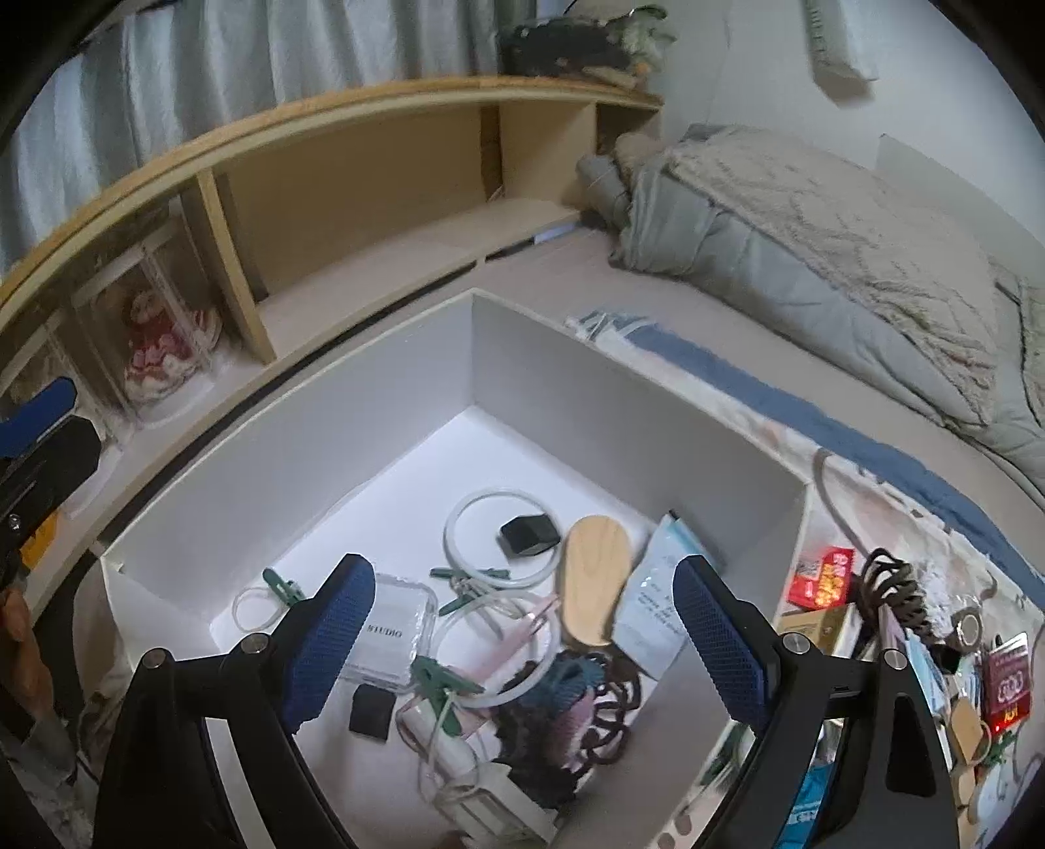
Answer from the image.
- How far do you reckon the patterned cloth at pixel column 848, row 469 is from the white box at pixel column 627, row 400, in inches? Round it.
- approximately 10 in
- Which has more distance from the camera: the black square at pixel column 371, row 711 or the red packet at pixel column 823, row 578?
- the red packet
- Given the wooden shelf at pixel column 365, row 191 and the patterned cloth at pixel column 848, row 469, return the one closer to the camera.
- the patterned cloth
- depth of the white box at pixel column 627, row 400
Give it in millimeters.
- approximately 245 mm
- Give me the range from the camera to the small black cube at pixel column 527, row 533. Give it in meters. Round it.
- approximately 0.26 m
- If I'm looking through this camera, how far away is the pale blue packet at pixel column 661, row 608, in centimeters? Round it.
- approximately 23 cm
